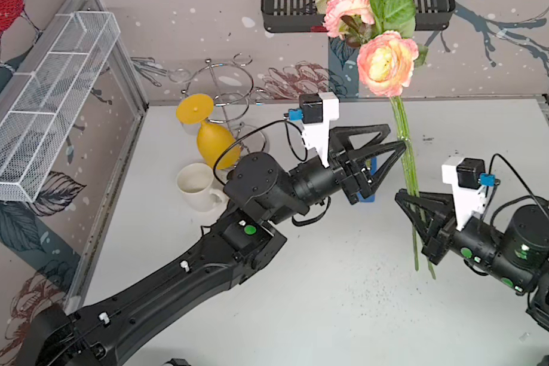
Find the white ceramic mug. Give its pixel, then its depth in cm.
(194, 182), 98.4 cm
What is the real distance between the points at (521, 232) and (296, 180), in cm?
27.9
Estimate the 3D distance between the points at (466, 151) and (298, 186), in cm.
68.5
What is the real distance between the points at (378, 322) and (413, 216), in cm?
33.1
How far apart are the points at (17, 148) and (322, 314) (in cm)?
62.2
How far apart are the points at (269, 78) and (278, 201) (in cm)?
74.4
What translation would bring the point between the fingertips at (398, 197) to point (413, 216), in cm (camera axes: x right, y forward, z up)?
1.9, -1.5, -2.6
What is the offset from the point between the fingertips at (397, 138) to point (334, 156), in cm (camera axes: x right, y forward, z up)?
-8.8, -2.9, -2.4
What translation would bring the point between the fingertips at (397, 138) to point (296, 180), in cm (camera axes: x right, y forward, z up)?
-13.8, -2.3, -5.5
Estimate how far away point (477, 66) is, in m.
1.20
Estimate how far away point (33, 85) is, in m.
0.78
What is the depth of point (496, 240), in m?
0.58
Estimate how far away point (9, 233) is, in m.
0.78
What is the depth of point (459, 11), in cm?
108.2
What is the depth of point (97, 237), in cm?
102.0
